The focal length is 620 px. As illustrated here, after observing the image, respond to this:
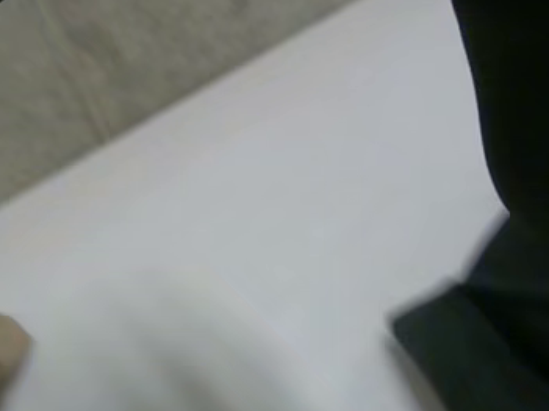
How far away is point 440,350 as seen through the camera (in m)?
0.242

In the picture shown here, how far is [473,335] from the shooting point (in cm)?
23.9

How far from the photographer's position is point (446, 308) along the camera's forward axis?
0.825 feet

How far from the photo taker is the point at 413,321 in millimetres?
257
